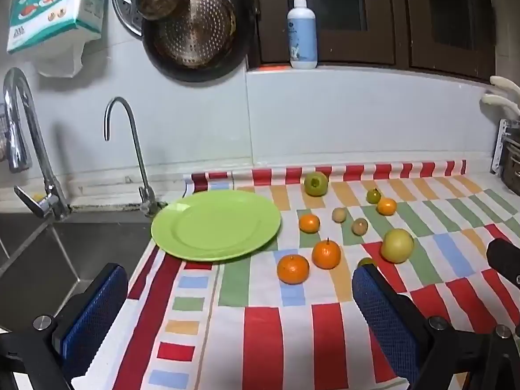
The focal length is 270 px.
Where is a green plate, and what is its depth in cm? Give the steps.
Position in the image: (222, 223)
Opposite edges: (152, 236), (280, 214)
Apparent size = sqrt((280 - 152)^2 + (236 - 214)^2) = 130 px
Physical size ≈ 21.6 cm
Distance from the camera = focal length * physical size / apparent size = 270 * 21.6 / 130 = 44.9 cm
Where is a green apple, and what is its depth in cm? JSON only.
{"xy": [315, 181], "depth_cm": 52.2}
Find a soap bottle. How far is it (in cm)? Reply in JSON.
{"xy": [300, 18], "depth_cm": 46.0}
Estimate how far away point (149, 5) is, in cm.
37.2
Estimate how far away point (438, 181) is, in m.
0.534
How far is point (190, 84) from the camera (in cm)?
53.3
